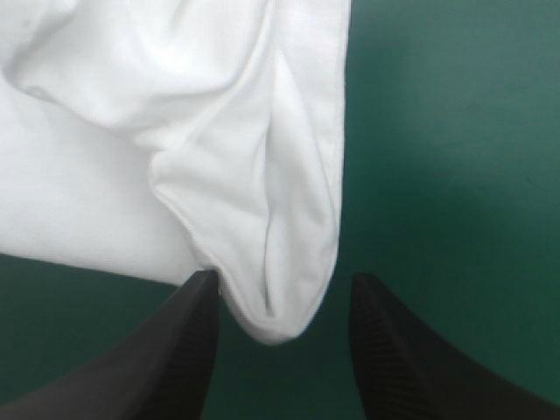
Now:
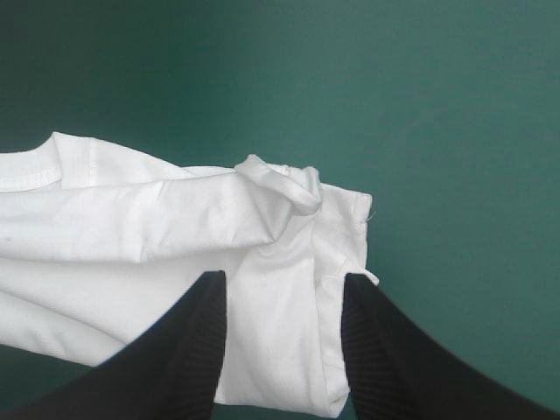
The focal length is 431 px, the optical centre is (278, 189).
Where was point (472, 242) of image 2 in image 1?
out of view
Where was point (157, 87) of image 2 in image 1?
out of view
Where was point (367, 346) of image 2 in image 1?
on the gripper
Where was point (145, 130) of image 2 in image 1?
out of view
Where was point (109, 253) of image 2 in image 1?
out of view
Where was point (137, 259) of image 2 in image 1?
out of view
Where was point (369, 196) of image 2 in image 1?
out of view
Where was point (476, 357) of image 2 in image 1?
out of view
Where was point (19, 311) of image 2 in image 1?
out of view
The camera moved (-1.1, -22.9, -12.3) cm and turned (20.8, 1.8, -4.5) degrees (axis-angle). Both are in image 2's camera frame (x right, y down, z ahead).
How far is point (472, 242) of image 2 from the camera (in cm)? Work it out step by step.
In image 1: out of view, so can't triangulate
Estimated depth ≈ 25.9 cm
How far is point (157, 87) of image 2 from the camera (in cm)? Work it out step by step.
In image 1: out of view, so can't triangulate
Estimated depth ≈ 29.0 cm
